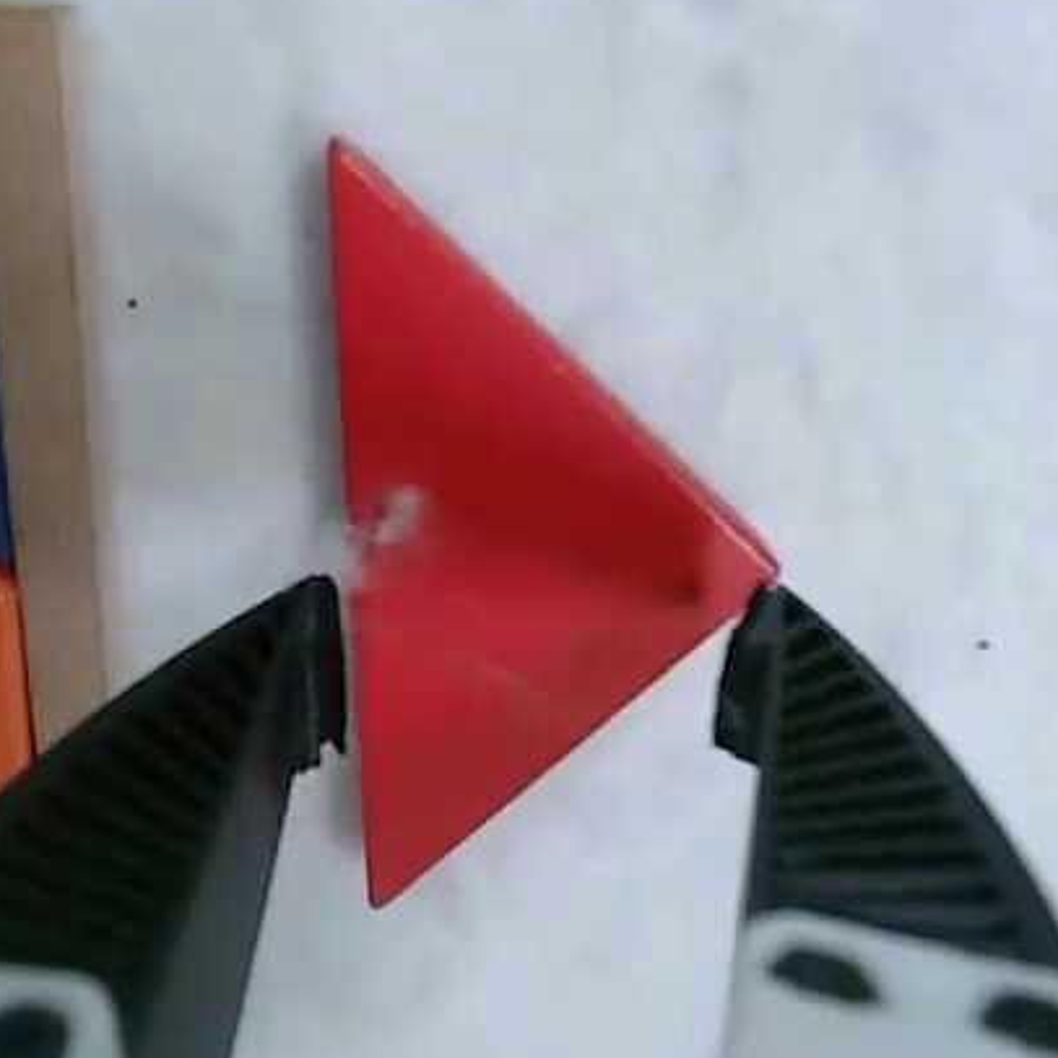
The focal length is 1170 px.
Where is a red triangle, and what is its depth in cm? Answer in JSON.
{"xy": [549, 560], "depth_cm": 13.4}
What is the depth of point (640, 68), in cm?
12.1
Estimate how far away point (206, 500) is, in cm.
14.0
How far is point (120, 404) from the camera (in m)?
0.136
